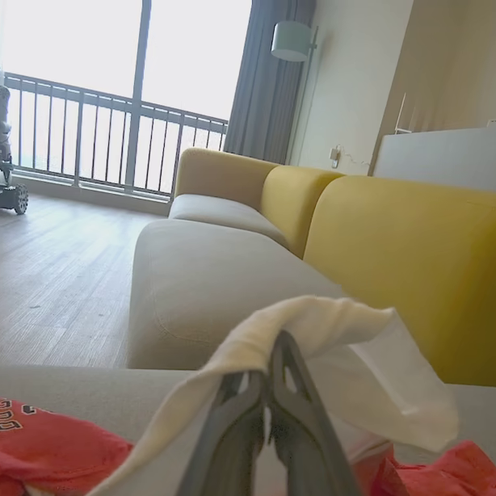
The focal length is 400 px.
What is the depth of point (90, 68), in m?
3.009
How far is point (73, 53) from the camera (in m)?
2.957
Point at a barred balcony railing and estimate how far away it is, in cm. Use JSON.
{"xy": [68, 150], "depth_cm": 313.4}
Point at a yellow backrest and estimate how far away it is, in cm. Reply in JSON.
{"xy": [488, 263], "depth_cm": 73.5}
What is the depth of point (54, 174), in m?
3.162
